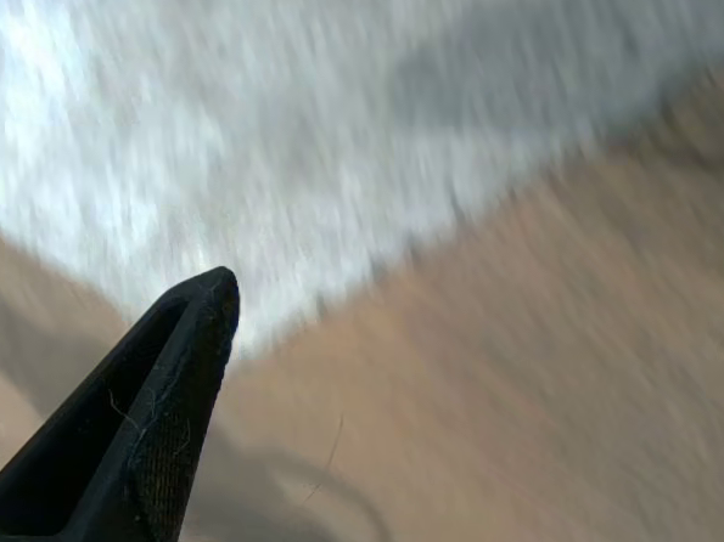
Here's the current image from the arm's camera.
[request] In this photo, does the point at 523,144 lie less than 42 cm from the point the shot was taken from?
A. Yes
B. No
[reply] A. Yes
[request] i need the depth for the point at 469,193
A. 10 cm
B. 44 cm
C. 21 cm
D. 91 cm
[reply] C. 21 cm
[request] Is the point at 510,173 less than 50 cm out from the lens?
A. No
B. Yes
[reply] B. Yes
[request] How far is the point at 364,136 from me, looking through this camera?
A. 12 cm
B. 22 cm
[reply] B. 22 cm
